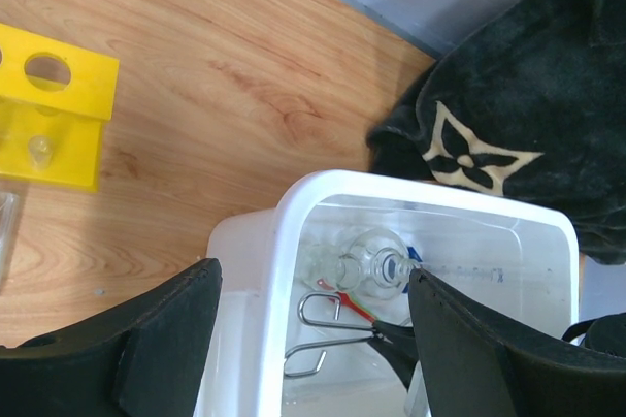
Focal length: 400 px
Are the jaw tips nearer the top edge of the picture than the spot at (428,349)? Yes.
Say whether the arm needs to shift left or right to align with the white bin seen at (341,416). From what I can see, right.
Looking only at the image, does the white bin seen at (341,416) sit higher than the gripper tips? No.
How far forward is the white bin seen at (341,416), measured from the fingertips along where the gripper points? About 40 millimetres, forward only.
